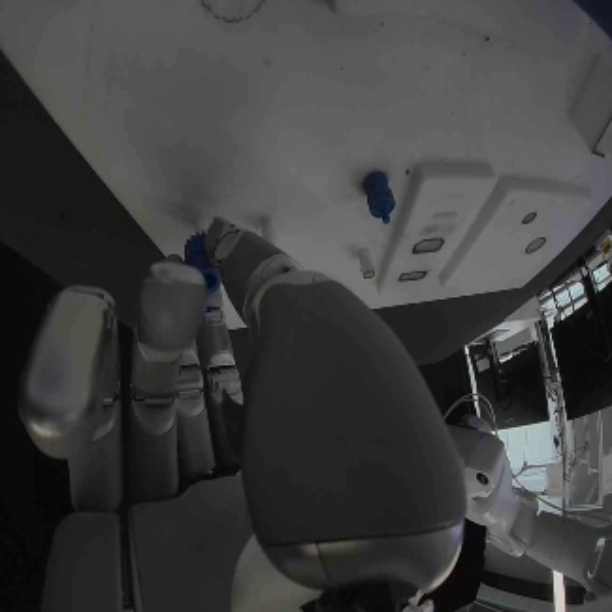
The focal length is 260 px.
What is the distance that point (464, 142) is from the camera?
0.370 ft

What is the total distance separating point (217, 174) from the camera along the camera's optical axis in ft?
0.371

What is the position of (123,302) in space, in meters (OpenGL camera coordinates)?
(-0.172, 0.005, -0.199)

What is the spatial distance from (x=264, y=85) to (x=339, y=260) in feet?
0.409

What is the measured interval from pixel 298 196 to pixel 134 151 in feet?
0.282

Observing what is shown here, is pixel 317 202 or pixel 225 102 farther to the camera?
pixel 317 202

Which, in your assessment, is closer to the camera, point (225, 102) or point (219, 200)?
point (225, 102)

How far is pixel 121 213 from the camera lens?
0.117m

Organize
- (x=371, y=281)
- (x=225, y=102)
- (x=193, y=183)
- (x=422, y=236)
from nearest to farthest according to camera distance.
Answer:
(x=225, y=102), (x=193, y=183), (x=422, y=236), (x=371, y=281)

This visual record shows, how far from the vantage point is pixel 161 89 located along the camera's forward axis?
0.073m

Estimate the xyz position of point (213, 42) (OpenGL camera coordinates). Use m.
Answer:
(-0.028, 0.074, -0.066)

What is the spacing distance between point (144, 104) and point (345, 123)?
0.085 meters

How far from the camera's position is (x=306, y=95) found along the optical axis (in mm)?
90

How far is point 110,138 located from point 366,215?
0.473 ft

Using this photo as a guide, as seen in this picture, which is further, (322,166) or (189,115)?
(322,166)

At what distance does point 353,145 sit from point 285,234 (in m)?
0.065

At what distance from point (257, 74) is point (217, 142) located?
0.102ft

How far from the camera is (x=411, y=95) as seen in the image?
0.305 feet

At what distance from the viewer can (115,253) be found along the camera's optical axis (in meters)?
0.143

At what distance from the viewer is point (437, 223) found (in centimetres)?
15.6

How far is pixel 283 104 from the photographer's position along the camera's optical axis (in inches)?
3.60

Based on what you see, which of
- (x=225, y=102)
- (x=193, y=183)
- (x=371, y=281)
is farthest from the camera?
(x=371, y=281)

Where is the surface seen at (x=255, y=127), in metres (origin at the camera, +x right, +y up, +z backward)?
(-0.019, 0.062, -0.097)
